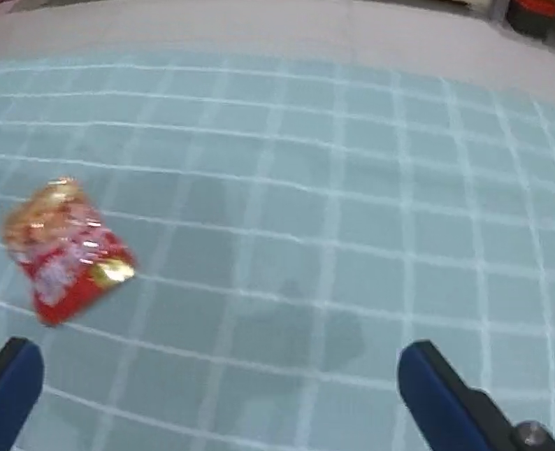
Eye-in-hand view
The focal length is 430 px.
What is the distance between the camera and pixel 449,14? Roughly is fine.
1.25 m
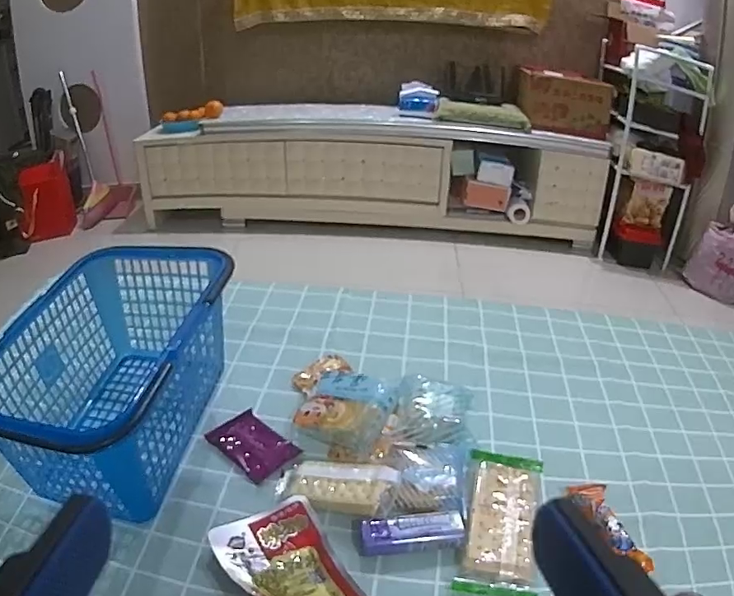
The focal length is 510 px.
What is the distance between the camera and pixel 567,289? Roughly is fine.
1.53 m
